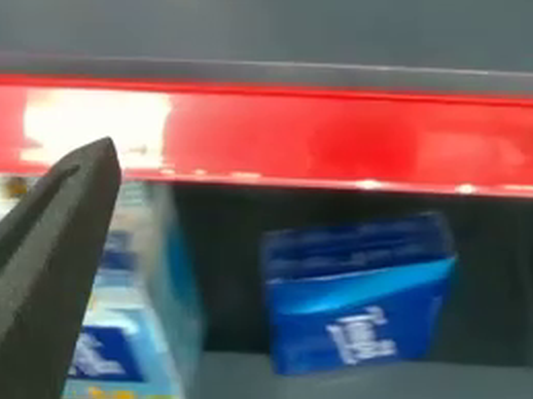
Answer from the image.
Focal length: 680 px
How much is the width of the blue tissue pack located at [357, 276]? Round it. Approx. 14 centimetres.
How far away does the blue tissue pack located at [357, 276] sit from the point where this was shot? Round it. Approx. 52 centimetres.
